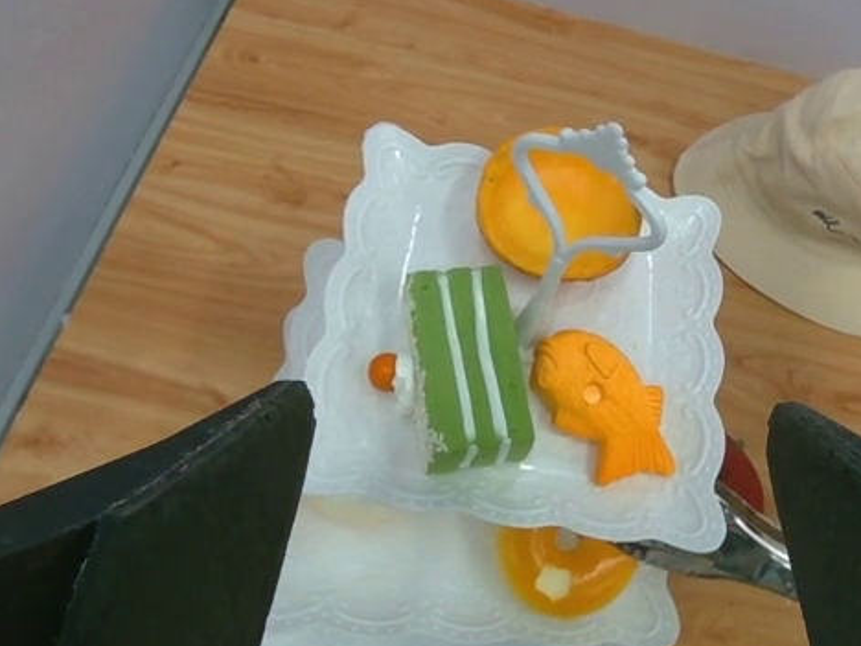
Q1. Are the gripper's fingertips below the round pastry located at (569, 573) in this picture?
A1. no

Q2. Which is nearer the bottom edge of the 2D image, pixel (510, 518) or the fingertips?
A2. pixel (510, 518)

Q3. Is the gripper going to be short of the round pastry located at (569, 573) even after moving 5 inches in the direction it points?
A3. no

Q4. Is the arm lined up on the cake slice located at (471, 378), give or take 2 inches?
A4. no

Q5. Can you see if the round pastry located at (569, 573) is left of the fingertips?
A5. no

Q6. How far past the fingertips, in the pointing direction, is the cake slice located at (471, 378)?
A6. ~2.6 inches

